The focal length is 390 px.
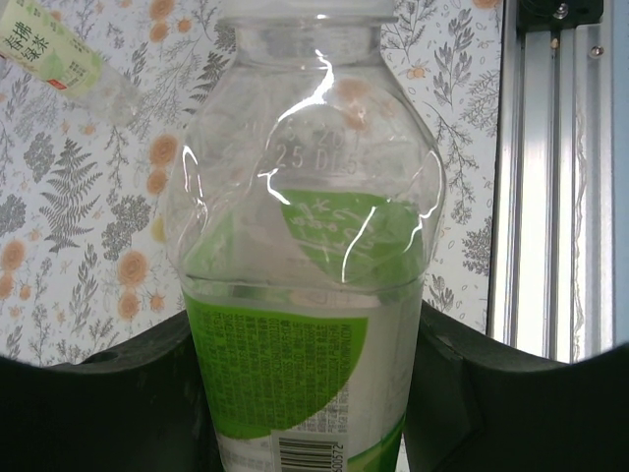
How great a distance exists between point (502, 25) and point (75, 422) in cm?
46.6

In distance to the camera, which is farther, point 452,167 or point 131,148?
point 131,148

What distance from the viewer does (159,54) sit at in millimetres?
503

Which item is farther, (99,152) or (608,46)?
(99,152)

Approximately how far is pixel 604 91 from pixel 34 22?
0.525m

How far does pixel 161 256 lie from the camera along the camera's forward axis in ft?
1.433

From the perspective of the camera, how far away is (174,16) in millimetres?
510

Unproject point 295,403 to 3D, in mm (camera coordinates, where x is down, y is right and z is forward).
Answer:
(33, -3, 76)

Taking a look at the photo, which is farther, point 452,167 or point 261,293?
point 452,167

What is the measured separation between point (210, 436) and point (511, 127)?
1.221 ft

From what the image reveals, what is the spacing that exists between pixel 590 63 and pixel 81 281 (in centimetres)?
58.7

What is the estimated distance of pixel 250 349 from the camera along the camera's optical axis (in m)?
0.073

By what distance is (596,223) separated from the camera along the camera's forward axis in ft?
1.059

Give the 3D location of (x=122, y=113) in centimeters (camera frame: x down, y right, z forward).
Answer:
(-15.6, -23.9, 48.4)

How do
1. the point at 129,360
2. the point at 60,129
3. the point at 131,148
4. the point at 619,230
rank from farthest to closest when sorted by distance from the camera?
the point at 60,129 → the point at 131,148 → the point at 619,230 → the point at 129,360

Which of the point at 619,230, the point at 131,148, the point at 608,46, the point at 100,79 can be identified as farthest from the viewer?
the point at 131,148

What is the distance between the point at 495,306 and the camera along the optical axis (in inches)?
13.04

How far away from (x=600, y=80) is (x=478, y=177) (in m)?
0.138

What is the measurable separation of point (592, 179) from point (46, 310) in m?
0.601

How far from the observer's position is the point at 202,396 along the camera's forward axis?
88 millimetres

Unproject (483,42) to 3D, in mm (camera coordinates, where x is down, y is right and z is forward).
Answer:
(-195, 173, 383)

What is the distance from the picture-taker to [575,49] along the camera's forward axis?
357 mm

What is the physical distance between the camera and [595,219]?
323mm
